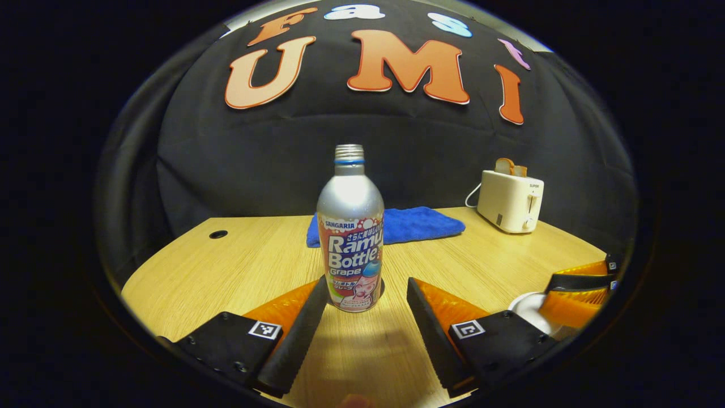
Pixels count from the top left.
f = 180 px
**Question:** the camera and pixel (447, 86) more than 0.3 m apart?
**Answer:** yes

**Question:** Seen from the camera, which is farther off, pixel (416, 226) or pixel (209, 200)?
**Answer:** pixel (209, 200)

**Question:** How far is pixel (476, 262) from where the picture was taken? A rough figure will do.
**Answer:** ~0.26 m

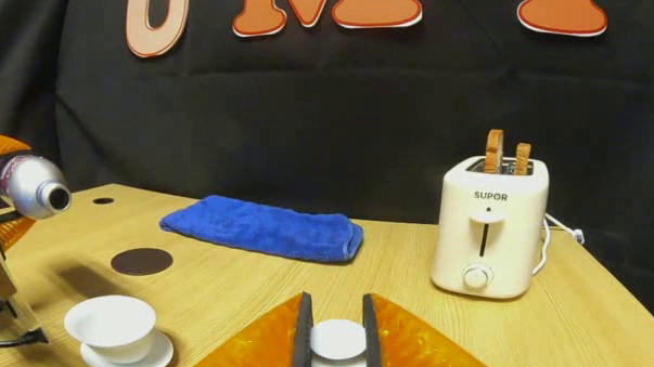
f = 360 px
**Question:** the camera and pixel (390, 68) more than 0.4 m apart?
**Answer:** yes

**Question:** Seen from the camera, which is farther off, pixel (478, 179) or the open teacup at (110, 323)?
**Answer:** pixel (478, 179)

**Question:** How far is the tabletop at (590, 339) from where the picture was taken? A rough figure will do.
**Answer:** ~0.23 m

